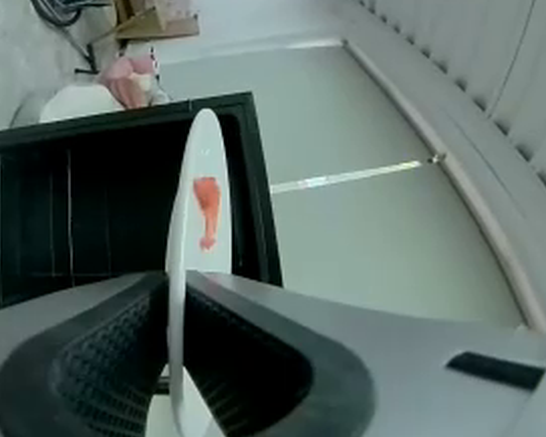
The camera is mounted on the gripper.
is the camera less than 0.3 meters away from point (85, 278)
No.
Could you estimate how far point (275, 236) is from the camera, in metres?
It's about 0.50 meters away.
Is point (452, 111) more in the foreground than point (51, 123)?
No.
Find the distance between point (420, 81) and the camera. (Unit: metres)
Approximately 2.40 meters.
I need the actual distance from point (85, 278) to point (355, 158), not the on-screen one. (Unit: metres)
My estimate is 1.99 meters.
Distance from camera: which is greater, point (119, 63) or point (355, 158)?
My answer is point (355, 158).
